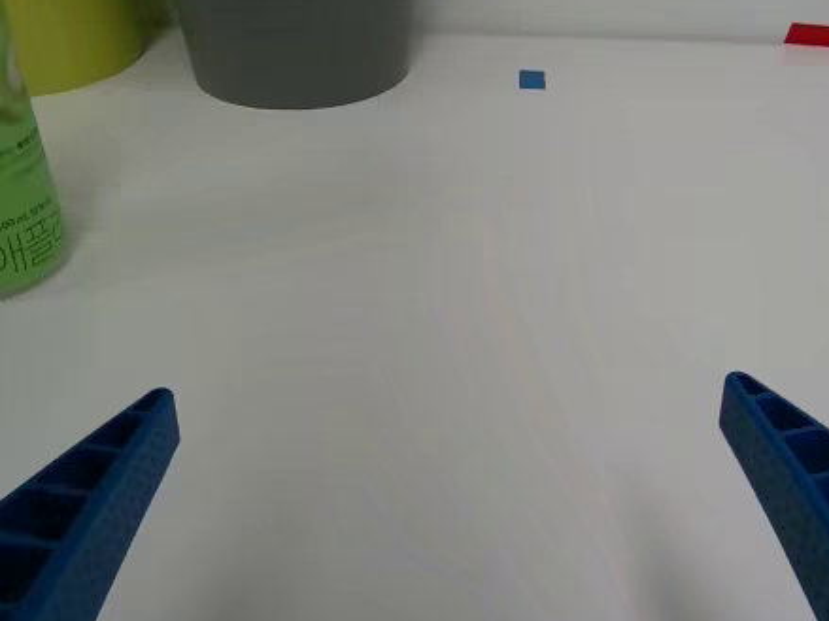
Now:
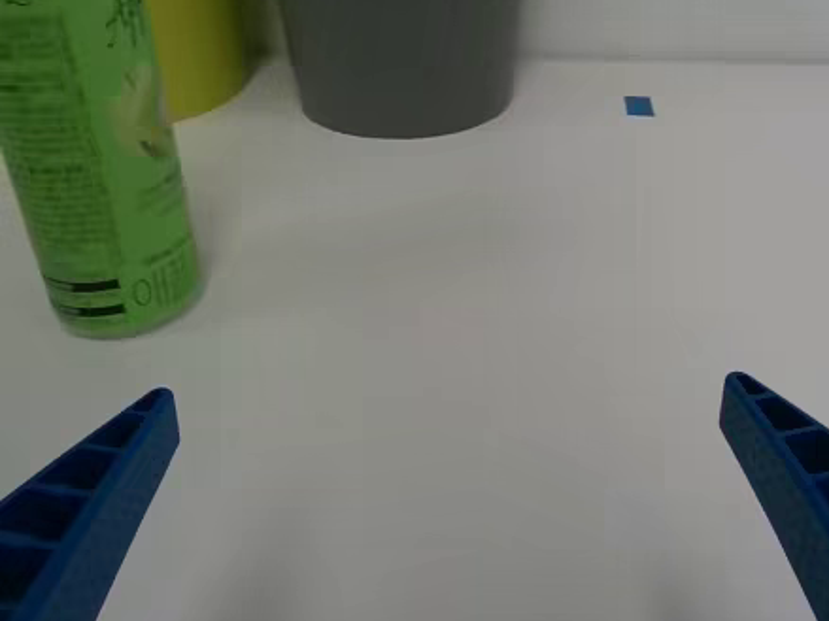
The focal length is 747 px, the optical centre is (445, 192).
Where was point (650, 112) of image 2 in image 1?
[543, 86]
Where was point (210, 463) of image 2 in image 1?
[54, 426]
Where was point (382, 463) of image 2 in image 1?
[228, 422]
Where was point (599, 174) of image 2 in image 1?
[484, 145]
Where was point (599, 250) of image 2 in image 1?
[472, 217]
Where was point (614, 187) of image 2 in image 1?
[496, 158]
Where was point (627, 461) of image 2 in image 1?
[470, 415]
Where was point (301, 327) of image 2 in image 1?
[164, 293]
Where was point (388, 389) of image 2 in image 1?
[244, 352]
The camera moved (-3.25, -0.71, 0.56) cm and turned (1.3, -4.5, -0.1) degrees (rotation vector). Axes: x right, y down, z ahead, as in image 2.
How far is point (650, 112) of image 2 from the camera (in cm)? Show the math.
Match in image 1: (543, 86)
Lens distortion: small
Without the rotation = (543, 86) rotated by (-1.3, 4.5, 0.1) degrees = (603, 102)
Disparity in x = 603 - 650 = -47 px
Pixels from centre = 603 - 445 = 158 px
Depth = (focal length × move right - pixels from centre × move ahead) / disparity = (747 × (-3.25) - 158 × 0.56) / (-47) = (-2427.75 - 88.48) / (-47) = -2516.23 / (-47) = 53.5 cm
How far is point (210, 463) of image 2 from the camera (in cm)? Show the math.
Match in image 1: (54, 426)
Lens distortion: small
Without the rotation = (54, 426) rotated by (-1.3, 4.5, 0.1) degrees = (123, 435)
Disparity in x = 123 - 210 = -87 px
Pixels from centre = 123 - 445 = -322 px
Depth = (focal length × move right - pixels from centre × move ahead) / disparity = (747 × (-3.25) - (-322) × 0.56) / (-87) = (-2427.75 - (-180.32)) / (-87) = -2247.43 / (-87) = 25.8 cm
